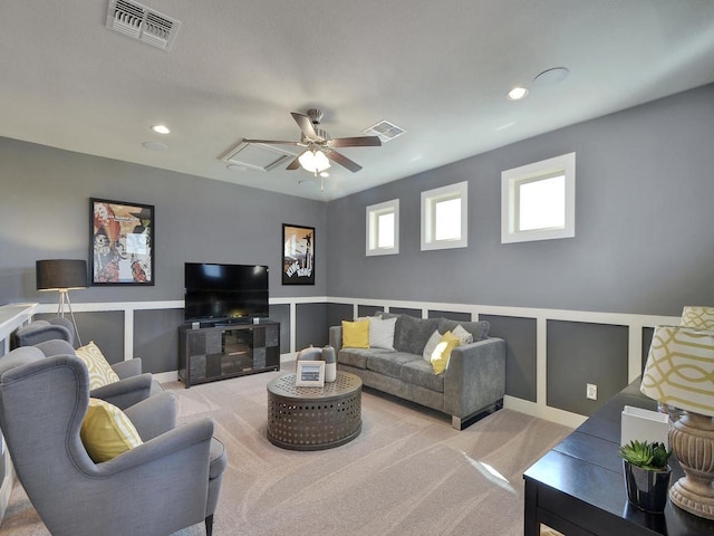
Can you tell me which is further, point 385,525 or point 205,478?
point 385,525

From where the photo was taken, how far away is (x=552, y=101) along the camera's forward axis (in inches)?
109

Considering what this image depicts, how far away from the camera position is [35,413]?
1188mm

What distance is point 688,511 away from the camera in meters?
0.97

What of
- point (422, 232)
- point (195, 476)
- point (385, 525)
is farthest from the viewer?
point (422, 232)

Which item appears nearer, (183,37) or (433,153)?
(183,37)

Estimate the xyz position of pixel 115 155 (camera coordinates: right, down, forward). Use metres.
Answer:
(-2.91, -1.35, 4.04)

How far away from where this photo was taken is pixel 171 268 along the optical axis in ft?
14.9

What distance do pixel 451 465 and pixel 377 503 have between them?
2.29ft

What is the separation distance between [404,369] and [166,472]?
2.45 m

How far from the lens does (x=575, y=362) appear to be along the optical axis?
10.3ft

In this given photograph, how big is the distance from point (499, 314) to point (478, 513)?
2.14m

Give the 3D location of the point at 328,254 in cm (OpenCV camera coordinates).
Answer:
(-53, -26, 622)

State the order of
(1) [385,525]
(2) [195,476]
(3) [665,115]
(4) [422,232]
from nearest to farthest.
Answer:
(2) [195,476] → (1) [385,525] → (3) [665,115] → (4) [422,232]

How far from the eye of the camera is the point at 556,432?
2990 millimetres

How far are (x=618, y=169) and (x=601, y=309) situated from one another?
1.23 m

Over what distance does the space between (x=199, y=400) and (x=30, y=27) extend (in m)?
3.42

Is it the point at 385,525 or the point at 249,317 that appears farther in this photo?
the point at 249,317

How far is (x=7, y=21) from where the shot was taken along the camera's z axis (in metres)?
1.91

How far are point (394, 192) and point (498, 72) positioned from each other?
267 centimetres

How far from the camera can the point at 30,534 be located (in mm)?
1796

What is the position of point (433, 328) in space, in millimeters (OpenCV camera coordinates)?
(908, 722, 3990)

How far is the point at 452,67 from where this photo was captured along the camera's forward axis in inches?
91.9
